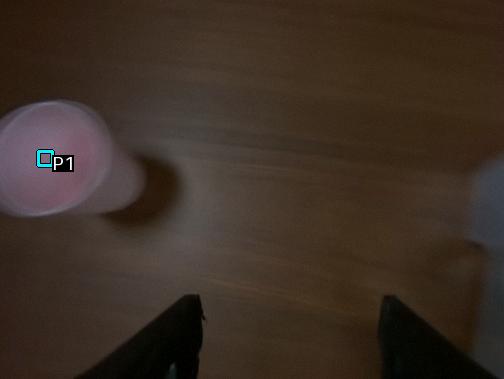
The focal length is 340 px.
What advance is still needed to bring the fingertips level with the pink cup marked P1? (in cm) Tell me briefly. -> It's 17.4 cm.
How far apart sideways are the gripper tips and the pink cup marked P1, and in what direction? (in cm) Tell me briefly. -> My estimate is 19.1 cm left.
